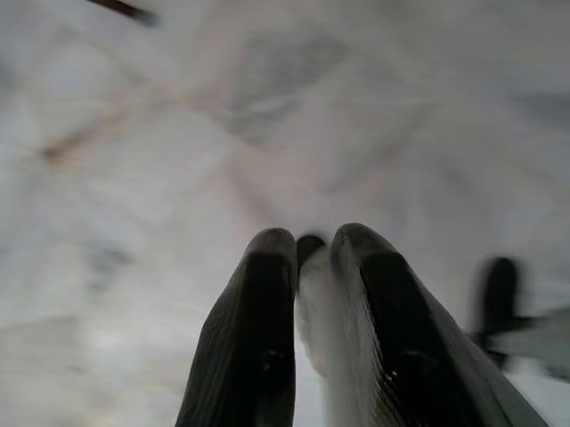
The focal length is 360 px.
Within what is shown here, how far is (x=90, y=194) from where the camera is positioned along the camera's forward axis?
76.9 cm

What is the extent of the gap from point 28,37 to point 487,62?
0.988 metres

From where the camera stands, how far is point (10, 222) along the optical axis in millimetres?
793

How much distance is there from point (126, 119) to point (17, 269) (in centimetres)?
40.7

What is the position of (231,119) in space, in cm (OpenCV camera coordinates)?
(-11.0, -18.0, 70.0)

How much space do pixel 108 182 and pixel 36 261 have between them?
0.237m

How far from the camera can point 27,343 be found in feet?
2.573

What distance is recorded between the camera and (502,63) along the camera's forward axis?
29.08 inches

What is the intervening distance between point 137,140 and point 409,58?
58.2cm

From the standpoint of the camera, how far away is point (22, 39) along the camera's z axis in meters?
0.803

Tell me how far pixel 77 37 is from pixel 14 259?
0.504 metres

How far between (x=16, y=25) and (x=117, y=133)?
34.9cm

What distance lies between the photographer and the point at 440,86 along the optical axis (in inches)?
28.67

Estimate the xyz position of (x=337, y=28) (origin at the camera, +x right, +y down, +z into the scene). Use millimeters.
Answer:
(97, -366, 719)

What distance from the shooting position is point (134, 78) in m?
0.764

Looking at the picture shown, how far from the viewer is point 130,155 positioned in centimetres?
75.8

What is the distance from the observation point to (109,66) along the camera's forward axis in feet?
2.543

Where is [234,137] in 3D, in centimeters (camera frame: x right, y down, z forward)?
(-10.2, -14.4, 69.3)
